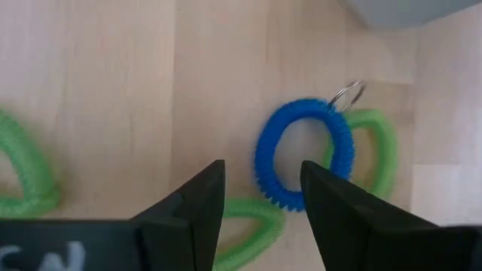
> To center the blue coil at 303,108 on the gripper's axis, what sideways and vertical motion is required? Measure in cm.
Right by 2.2 centimetres, then up by 2.4 centimetres
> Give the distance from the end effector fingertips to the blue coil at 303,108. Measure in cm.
Around 4.3 centimetres
